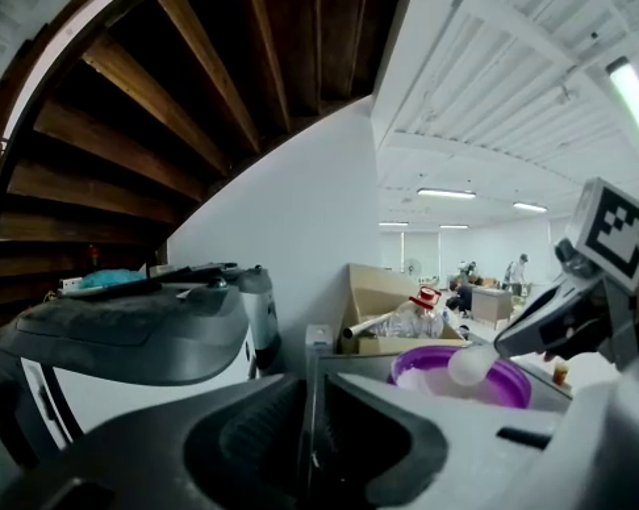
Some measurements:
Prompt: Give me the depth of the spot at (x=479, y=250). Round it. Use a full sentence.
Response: Measured from the camera, the spot at (x=479, y=250) is 5.1 m away.

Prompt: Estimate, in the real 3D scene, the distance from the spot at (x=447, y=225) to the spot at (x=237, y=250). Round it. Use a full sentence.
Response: distance from the spot at (x=447, y=225) to the spot at (x=237, y=250) is roughly 5.7 m

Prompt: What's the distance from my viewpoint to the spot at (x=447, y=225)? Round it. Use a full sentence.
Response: Along the camera's viewing axis, the spot at (x=447, y=225) is 5.1 m out.

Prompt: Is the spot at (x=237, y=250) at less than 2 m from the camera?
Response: yes

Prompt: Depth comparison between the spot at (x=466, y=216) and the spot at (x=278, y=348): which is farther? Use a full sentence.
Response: Between the spot at (x=466, y=216) and the spot at (x=278, y=348), the one lying at greater depth is the spot at (x=466, y=216).

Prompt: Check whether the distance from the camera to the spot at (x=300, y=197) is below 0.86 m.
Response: no

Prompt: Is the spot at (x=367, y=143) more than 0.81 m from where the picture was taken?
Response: yes

